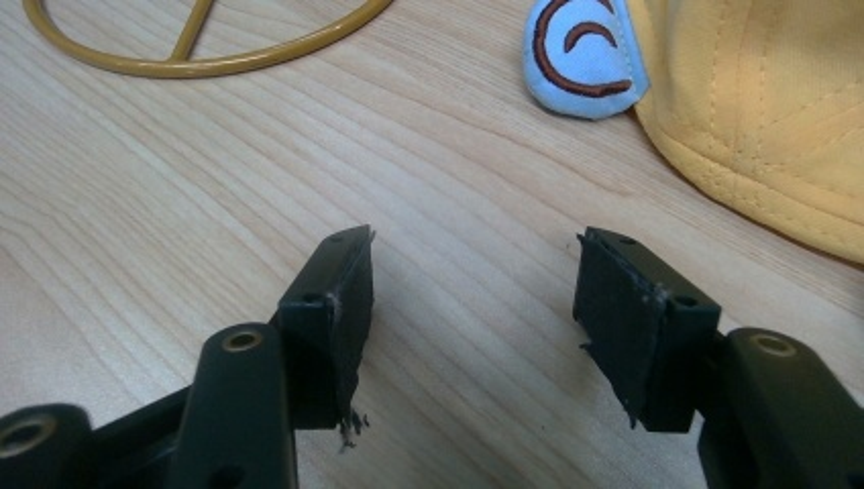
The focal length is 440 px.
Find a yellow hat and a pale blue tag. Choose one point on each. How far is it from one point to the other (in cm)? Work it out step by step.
Yellow hat: at (750, 106), depth: about 11.4 cm
Pale blue tag: at (585, 76), depth: about 13.4 cm
Gap in the image plane: about 3.9 cm
Depth gap = 13.4 - 11.4 = 2.0 cm
Total distance = sqrt(gap in the image plane^2 + depth gap^2) = sqrt(3.9^2 + 2.0^2) = 4.4 cm
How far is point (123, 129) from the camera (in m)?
0.142
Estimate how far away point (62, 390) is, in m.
0.101
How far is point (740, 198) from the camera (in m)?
0.121
